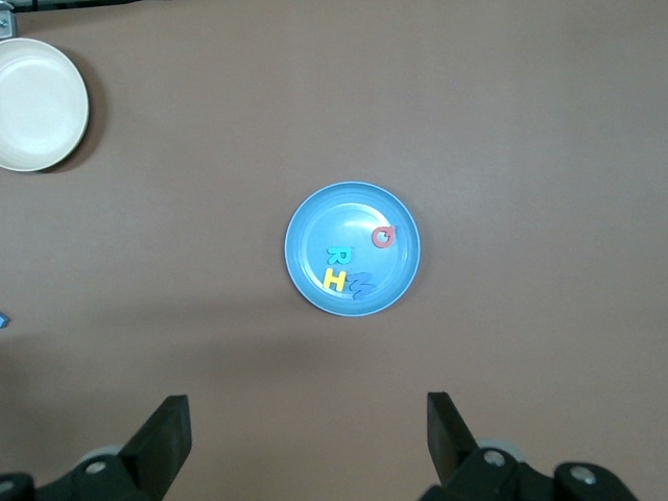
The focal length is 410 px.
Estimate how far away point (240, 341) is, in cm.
62.7
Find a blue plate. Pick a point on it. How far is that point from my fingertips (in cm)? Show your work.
Where the fingertips would meet: pixel (309, 399), depth ≈ 16.4 cm
Blue plate: pixel (353, 237), depth ≈ 60.7 cm
Forward = object depth - fingertip depth = 60.7 - 16.4 = 44.3 cm
Right of the fingertips ≈ 3.6 cm
Down from the fingertips ≈ -8.2 cm
Straight-line distance = √(forward² + right² + down²) = √(44.3² + 3.6² + (-8.2)²) = 45.2 cm
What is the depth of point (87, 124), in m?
0.625
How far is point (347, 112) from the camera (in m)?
0.606
